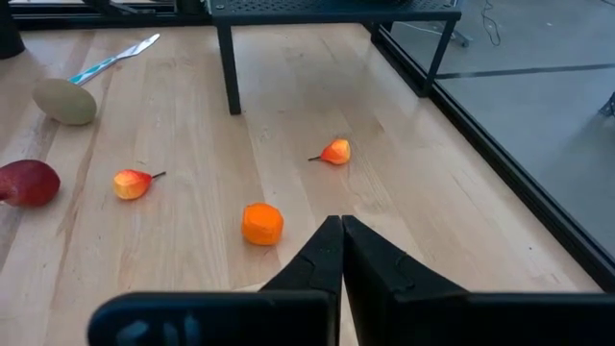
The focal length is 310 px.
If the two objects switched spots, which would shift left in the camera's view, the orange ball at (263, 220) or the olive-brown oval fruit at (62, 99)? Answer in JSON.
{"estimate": "the orange ball"}

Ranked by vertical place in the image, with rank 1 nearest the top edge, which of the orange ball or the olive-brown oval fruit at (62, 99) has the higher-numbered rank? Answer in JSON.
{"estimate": "the orange ball"}

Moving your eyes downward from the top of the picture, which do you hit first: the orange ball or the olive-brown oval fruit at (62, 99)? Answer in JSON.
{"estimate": "the olive-brown oval fruit"}

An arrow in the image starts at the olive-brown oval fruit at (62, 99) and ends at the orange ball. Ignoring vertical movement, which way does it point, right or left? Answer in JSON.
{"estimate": "right"}

